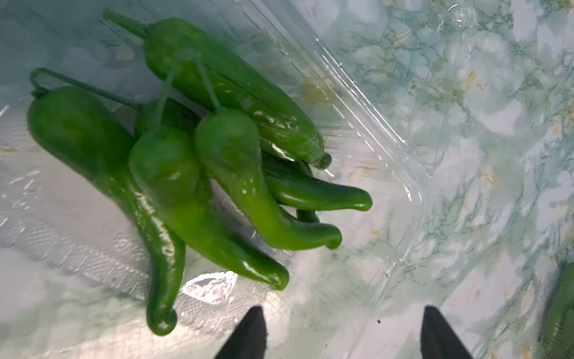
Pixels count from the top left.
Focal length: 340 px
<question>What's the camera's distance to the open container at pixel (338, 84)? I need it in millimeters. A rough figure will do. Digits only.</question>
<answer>192</answer>
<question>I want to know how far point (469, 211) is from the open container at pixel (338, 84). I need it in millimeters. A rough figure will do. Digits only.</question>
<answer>172</answer>
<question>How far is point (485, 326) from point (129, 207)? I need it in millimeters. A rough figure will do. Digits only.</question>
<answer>335</answer>
